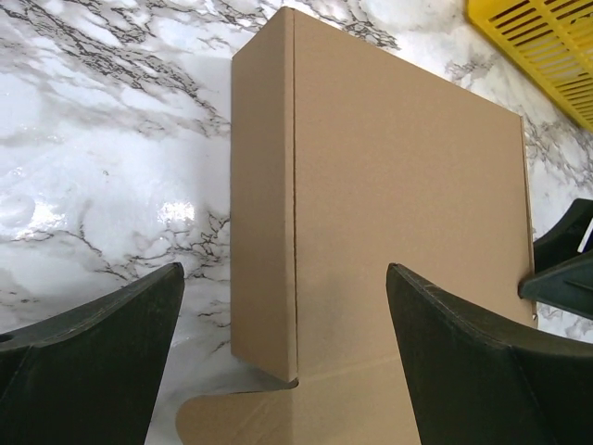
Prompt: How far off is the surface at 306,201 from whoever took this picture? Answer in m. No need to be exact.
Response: 0.18 m.

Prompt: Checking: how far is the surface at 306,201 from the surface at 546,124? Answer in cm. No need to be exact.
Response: 50 cm.

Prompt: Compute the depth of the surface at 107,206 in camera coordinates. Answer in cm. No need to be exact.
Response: 18 cm.

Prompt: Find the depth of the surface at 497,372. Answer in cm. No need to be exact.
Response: 7 cm.

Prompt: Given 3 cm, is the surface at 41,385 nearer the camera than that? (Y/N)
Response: N.

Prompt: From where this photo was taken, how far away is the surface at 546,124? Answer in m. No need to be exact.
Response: 0.51 m.

